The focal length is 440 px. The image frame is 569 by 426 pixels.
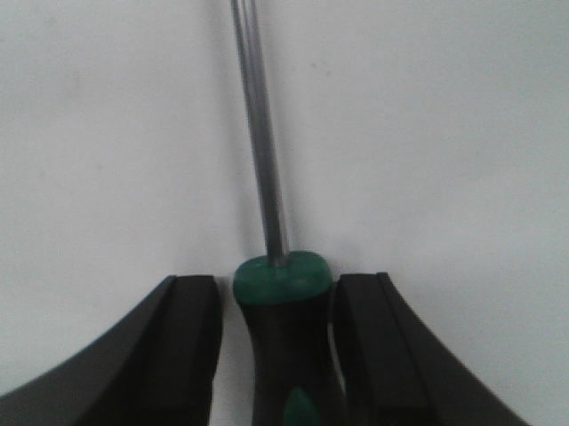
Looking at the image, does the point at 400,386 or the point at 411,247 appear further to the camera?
the point at 411,247

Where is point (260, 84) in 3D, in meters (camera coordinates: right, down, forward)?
(-0.004, -0.027, 0.107)

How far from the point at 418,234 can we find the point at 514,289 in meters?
0.035

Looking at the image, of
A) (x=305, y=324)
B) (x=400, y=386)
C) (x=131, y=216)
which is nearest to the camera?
(x=400, y=386)

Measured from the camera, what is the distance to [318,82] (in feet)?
0.401

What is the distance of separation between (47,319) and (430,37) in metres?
0.137

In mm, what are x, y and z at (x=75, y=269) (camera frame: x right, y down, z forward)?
(-59, 22, 130)

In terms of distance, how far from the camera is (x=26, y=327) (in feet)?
0.433

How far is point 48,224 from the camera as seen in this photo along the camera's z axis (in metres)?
0.127

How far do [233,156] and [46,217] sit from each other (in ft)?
0.186

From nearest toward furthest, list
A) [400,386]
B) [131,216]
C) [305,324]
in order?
1. [400,386]
2. [305,324]
3. [131,216]

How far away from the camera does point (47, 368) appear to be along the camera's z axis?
0.131 metres

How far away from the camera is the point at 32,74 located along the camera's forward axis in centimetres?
12.0

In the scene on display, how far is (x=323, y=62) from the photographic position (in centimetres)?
12.1

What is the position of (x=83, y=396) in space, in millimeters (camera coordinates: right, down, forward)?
(-28, 30, 64)

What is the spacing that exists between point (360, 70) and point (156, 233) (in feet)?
0.244

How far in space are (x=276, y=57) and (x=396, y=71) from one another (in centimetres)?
3.3

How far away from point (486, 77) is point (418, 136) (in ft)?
0.079

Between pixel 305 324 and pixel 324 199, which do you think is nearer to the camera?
pixel 305 324

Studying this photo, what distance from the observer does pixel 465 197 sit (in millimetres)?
129

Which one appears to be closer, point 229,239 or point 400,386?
point 400,386

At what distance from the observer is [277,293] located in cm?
10.6

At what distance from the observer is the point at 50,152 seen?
0.123 m
